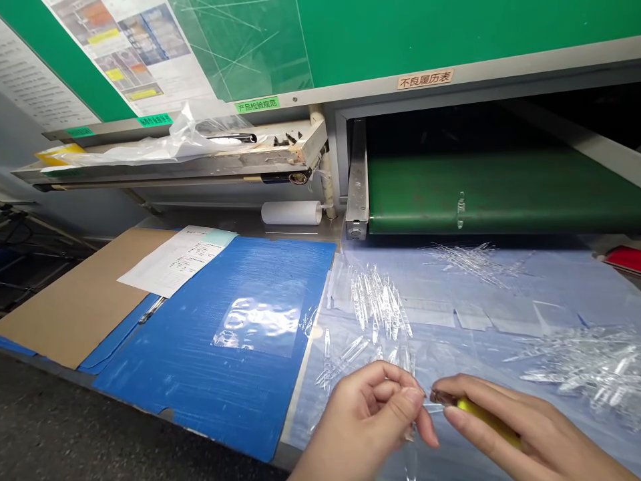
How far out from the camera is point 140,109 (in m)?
0.421

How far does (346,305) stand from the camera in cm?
41.7

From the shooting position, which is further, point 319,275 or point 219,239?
point 219,239

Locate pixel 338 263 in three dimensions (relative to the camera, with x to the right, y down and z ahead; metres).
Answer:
(0.040, 0.070, 0.494)

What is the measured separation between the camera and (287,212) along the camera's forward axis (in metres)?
0.595

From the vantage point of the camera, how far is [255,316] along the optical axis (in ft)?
1.388

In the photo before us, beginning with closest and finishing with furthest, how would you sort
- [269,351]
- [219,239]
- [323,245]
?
[269,351]
[323,245]
[219,239]

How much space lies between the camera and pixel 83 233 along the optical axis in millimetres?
1408

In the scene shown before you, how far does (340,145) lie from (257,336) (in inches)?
22.40

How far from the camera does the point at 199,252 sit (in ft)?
1.948

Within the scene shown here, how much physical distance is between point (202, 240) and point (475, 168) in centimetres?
76.3

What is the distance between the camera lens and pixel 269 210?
601mm

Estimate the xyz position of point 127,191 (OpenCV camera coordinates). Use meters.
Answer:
(-0.721, -0.245, 0.731)

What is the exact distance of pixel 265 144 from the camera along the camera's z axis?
1.352 feet

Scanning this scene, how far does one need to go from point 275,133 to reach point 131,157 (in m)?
0.278

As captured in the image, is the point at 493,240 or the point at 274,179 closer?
the point at 274,179

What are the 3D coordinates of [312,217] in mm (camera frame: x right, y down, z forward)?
(-22, -82, 581)

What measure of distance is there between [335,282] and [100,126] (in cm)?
74.3

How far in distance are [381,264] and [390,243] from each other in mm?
82

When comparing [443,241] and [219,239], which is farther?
[219,239]

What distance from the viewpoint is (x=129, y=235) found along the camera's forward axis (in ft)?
2.447

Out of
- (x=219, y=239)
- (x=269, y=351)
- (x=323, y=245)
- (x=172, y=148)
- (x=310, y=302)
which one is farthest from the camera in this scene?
(x=219, y=239)

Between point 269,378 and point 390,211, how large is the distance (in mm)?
446
